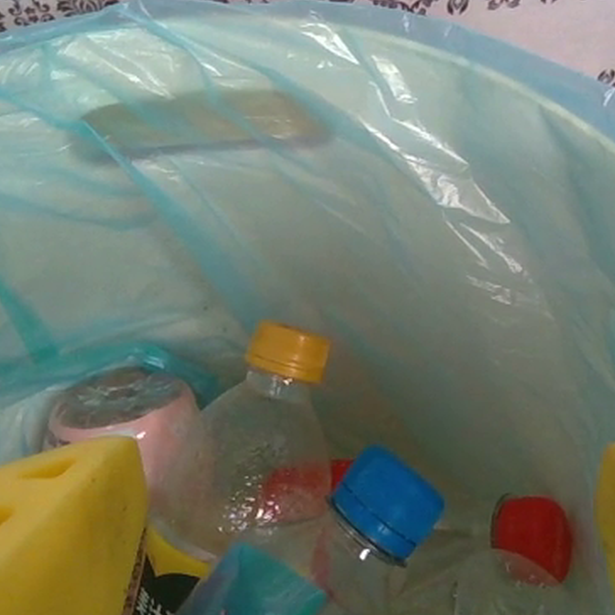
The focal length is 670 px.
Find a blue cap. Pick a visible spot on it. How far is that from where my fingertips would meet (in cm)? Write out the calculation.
Where the fingertips would meet: at (371, 472), depth ≈ 9.4 cm
Blue cap: at (389, 504), depth ≈ 19.6 cm
Forward = object depth − fingertip depth = 19.6 − 9.4 = 10.2 cm
Right of the fingertips ≈ 0.6 cm
Down from the fingertips ≈ 4.7 cm
Total distance = √(forward² + right² + down²) = √(10.2² + 0.6² + 4.7²) = 11.2 cm
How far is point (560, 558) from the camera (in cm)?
24.4
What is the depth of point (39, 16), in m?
0.354
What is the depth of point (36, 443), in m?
0.257
